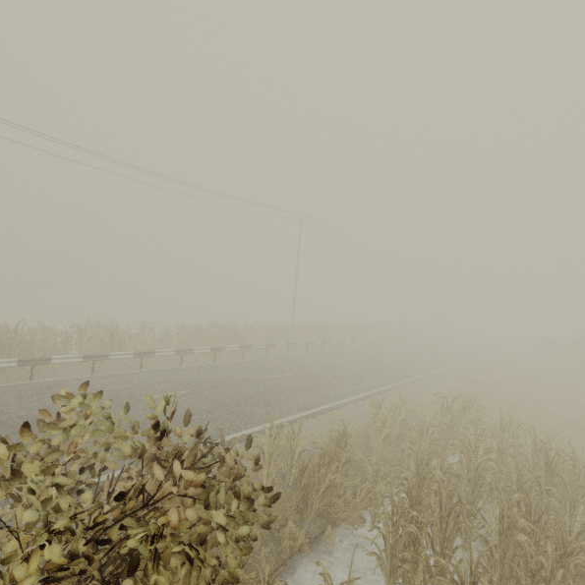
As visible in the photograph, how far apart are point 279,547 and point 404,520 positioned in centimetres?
240

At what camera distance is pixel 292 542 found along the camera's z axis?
5942 millimetres

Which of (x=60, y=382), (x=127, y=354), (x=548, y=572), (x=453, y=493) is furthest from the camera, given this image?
(x=127, y=354)

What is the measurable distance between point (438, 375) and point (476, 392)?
3.60 metres

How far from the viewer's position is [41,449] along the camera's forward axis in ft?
12.2

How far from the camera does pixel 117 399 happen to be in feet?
35.3

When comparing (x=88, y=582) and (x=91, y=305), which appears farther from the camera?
(x=91, y=305)

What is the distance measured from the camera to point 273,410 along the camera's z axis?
11661 mm

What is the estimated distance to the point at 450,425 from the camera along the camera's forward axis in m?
10.2

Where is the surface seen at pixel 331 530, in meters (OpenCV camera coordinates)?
(0.78, 4.73, 6.28)

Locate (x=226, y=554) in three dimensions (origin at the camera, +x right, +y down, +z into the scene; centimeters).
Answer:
(-63, 250, 303)

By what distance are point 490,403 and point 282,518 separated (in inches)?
521

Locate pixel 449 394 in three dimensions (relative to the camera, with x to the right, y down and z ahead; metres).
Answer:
(8.73, 5.70, 17.37)

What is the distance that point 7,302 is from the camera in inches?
1362

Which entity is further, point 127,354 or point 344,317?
point 344,317

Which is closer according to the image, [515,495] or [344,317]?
[515,495]

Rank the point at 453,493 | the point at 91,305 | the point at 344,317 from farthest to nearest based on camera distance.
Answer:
the point at 344,317 → the point at 91,305 → the point at 453,493

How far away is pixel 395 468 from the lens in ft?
23.1

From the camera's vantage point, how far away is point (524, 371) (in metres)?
25.6

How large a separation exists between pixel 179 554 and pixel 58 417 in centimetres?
191

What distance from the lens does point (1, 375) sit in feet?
40.8
